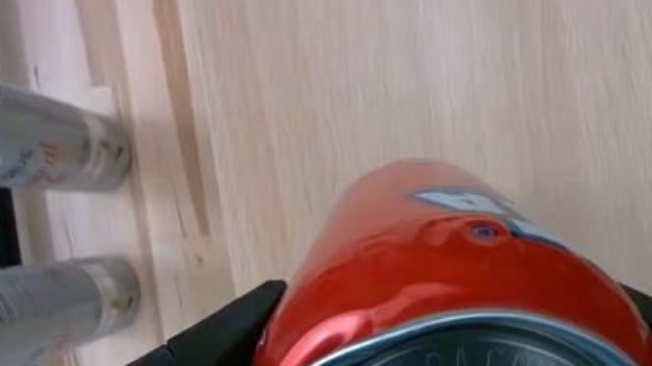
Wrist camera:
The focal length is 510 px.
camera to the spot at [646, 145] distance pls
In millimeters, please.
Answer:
Approx. 188 mm
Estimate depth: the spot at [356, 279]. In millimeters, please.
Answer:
Approx. 66 mm
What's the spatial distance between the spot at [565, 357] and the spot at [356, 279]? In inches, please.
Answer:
Approx. 1.1 in
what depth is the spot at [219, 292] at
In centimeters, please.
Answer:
Approx. 36.6 cm
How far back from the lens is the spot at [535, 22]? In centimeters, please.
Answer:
Approx. 19.9 cm
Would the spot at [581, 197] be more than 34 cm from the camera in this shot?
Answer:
No
